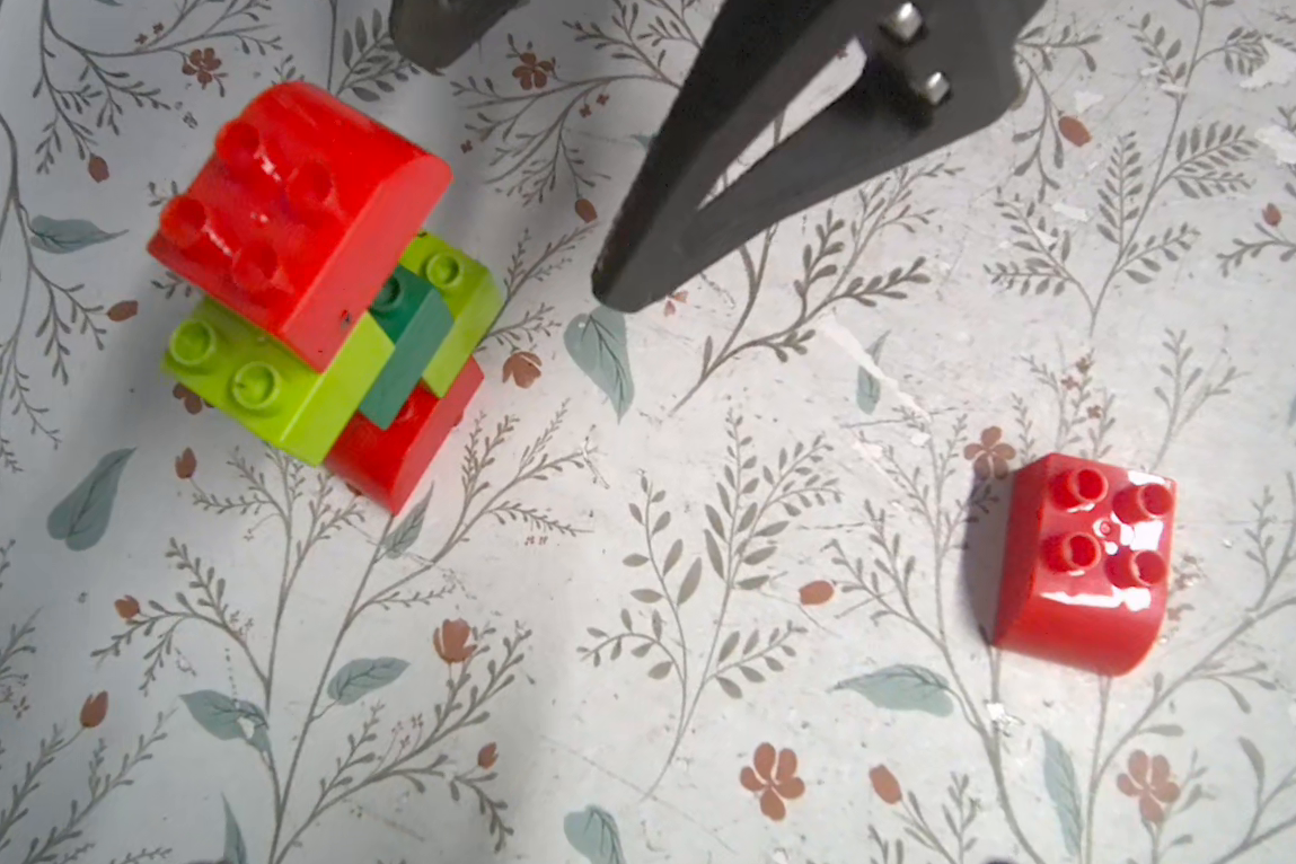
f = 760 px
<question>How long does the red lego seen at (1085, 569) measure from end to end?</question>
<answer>~4.9cm</answer>
